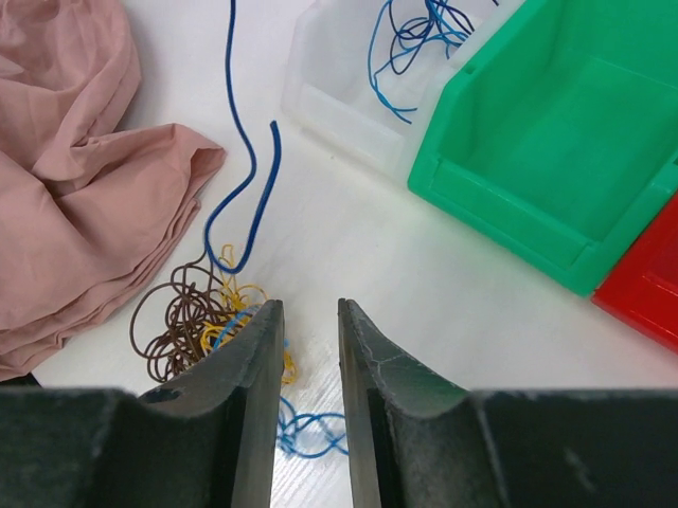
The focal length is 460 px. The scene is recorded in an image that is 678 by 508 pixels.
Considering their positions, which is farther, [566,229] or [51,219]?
[51,219]

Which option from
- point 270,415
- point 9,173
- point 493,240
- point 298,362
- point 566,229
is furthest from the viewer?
point 9,173

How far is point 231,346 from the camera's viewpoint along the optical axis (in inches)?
3.95

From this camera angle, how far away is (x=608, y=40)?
31.5 centimetres

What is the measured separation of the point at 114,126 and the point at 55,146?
50mm

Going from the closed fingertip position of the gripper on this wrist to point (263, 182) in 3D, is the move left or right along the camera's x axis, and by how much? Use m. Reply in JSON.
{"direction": "left", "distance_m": 0.049}

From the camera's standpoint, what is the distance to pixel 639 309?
9.03 inches

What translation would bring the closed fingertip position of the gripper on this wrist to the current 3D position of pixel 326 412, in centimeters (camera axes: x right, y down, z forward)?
(0.3, 7.8, 12.5)

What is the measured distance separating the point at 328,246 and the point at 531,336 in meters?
0.138

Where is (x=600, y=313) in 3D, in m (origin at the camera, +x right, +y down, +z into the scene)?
(0.147, 0.034, 0.265)

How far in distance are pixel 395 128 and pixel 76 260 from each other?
0.255 meters

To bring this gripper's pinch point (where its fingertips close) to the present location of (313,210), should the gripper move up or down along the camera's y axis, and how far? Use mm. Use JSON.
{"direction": "up", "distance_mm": 49}

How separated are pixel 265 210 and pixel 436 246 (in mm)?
129

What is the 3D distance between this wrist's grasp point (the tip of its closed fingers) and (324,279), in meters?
0.161

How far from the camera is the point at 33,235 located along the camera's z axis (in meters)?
0.338

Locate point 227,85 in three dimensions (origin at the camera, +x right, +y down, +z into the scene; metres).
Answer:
(-0.101, -0.153, 0.409)

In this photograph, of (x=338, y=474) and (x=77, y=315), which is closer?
(x=338, y=474)

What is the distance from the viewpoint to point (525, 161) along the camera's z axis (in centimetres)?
31.2

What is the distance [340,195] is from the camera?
335 mm

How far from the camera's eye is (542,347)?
0.264 m

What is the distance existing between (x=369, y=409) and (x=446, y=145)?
23.3cm

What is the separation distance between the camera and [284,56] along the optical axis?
1.339ft

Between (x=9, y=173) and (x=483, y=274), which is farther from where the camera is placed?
(x=9, y=173)

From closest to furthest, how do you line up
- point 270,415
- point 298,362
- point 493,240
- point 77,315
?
point 270,415 → point 493,240 → point 298,362 → point 77,315

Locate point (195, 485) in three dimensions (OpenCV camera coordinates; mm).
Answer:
(-17, 27, 52)

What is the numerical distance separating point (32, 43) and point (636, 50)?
536mm

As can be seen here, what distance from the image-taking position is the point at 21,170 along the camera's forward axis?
0.363m
